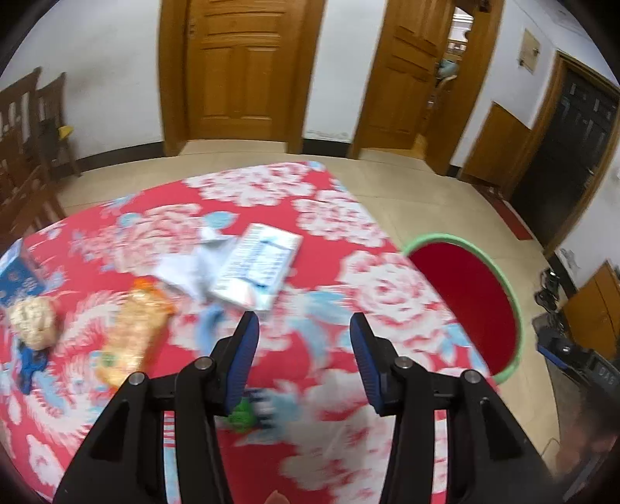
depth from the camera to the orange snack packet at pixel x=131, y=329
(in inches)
5.6 in
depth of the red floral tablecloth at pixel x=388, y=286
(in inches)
9.1 in
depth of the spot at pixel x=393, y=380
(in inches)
2.8 in
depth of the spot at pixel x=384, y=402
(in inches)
2.5 in
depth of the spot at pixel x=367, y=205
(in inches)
51.1 in
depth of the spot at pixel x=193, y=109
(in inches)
55.2 in
